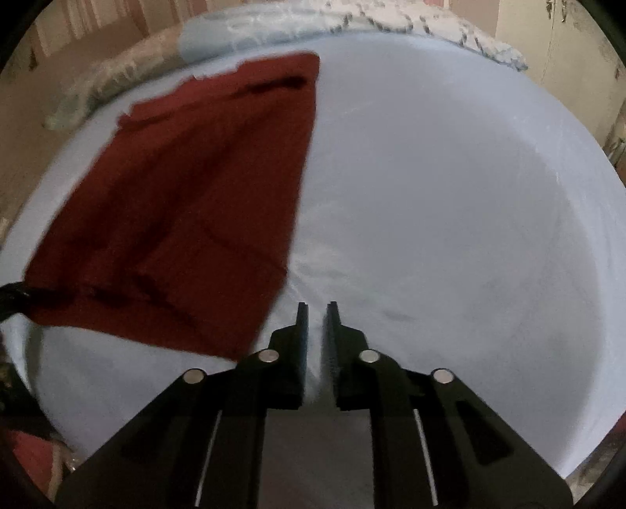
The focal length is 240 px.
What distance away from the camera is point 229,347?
122 mm

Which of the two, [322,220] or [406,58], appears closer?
[322,220]

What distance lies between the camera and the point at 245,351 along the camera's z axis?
121mm

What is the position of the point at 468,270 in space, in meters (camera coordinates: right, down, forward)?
(0.108, 0.013, 0.142)

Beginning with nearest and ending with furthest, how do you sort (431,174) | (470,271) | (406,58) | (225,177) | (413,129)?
(470,271) → (225,177) → (431,174) → (413,129) → (406,58)

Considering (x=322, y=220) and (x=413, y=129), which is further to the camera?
(x=413, y=129)

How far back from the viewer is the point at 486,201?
173 millimetres

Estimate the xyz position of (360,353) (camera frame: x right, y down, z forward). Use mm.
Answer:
(17, 36, 78)

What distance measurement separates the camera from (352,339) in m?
0.089

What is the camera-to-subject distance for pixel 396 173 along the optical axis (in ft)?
0.634

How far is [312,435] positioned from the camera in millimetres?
101

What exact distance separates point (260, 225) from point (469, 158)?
0.722 ft

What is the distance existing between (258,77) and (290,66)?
5.7 cm

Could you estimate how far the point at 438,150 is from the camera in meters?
0.210

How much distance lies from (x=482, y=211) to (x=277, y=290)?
0.177 meters

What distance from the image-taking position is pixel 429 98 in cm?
27.4

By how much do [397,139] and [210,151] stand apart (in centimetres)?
18.1

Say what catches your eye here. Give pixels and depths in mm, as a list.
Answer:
- sheet (449,204): 173 mm
